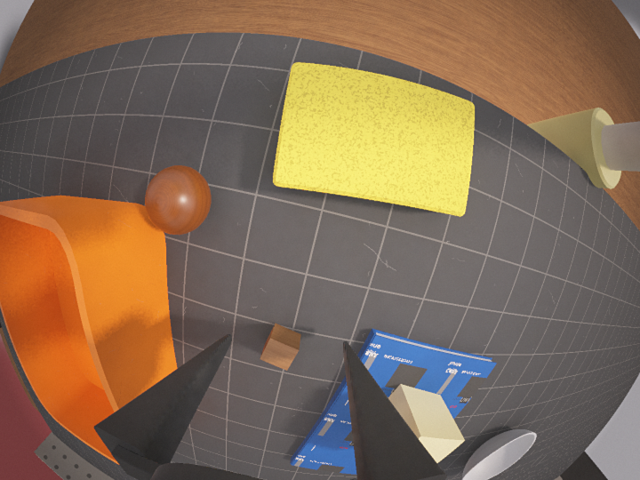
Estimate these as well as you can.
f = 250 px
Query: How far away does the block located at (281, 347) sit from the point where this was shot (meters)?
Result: 0.156
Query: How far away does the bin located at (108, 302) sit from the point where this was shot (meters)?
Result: 0.102
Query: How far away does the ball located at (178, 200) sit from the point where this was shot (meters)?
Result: 0.119
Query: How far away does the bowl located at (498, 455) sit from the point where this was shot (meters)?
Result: 0.217
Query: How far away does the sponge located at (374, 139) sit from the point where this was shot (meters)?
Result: 0.126
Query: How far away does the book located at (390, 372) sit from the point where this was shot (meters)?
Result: 0.174
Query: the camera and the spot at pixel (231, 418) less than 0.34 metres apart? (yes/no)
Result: Yes.
